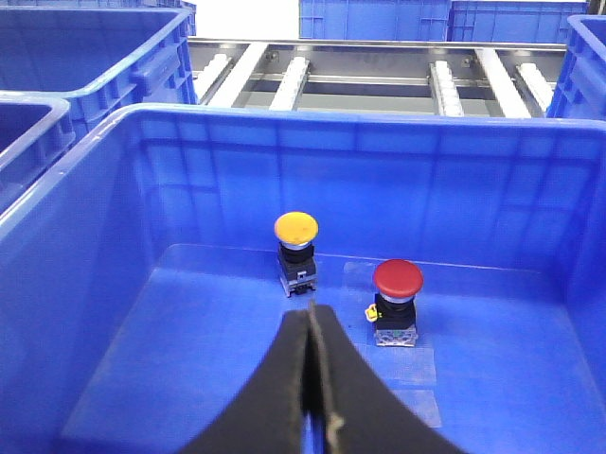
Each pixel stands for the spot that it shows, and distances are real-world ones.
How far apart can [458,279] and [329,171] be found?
16.9cm

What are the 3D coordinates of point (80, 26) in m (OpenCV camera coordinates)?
(-0.337, -0.290, 0.721)

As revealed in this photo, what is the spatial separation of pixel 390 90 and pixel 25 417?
0.911 metres

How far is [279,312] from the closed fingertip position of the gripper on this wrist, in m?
0.331

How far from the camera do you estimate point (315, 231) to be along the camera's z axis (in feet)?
1.346

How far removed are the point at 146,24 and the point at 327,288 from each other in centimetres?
50.4

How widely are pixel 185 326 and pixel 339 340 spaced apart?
361 millimetres

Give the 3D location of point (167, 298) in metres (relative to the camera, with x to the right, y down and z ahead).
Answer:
(-0.129, 0.080, 0.454)

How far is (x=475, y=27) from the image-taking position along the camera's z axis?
1.611 m

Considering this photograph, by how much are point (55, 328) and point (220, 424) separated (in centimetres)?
31.9

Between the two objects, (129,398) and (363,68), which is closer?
(129,398)

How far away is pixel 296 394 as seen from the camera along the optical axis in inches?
3.01

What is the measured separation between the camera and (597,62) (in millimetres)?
530

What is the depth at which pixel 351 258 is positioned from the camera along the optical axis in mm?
487

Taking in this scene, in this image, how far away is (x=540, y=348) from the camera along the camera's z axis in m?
0.397

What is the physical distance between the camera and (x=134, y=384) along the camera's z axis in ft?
1.261

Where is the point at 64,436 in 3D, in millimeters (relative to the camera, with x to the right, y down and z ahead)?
(-175, 164, 349)

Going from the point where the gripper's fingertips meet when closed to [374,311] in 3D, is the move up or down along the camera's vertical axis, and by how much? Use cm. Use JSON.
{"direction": "down", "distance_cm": 4.8}

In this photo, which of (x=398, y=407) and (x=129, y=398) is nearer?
(x=398, y=407)

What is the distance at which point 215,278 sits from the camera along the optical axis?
474 millimetres

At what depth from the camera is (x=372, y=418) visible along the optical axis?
0.069m

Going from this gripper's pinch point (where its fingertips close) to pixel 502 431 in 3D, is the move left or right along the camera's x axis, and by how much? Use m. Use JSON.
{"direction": "right", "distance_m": 0.145}

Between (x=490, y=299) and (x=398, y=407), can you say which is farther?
(x=490, y=299)

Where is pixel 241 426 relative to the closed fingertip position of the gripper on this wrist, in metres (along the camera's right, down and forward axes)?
(-0.011, -0.002, -0.049)

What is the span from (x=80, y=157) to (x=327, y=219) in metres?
0.227

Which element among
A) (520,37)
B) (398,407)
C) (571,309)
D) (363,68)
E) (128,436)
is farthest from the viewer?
(520,37)

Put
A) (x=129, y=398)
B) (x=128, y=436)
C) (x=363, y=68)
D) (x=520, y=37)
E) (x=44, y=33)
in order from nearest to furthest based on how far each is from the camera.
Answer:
(x=128, y=436) → (x=129, y=398) → (x=44, y=33) → (x=363, y=68) → (x=520, y=37)
